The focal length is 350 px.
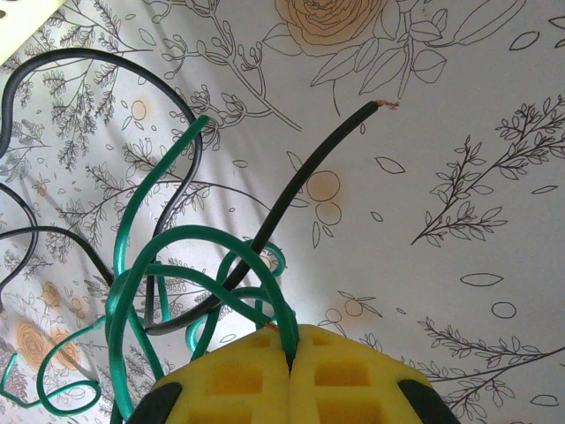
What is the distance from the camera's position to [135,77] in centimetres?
15.3

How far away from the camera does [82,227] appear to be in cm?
19.1

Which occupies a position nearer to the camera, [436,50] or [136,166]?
[436,50]

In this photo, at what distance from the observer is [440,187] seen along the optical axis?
10.6 cm

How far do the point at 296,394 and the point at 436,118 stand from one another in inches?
3.37

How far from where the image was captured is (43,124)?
189mm

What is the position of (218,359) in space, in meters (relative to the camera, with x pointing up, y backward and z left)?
(-0.031, -0.072, 0.014)

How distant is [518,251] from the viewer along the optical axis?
0.328 ft

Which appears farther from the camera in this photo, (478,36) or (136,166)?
(136,166)

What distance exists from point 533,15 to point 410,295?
0.087 metres

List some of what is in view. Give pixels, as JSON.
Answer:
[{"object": "green cable", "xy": [190, 233]}]

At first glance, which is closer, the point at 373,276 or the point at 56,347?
the point at 373,276

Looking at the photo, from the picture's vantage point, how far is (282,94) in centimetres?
12.3

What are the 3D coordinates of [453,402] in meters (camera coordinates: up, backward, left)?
(-0.065, -0.117, -0.058)

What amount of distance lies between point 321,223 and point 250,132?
4.4cm

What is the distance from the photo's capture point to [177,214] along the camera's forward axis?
0.157m

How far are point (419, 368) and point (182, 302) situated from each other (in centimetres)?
10.8

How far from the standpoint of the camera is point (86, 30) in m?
0.161
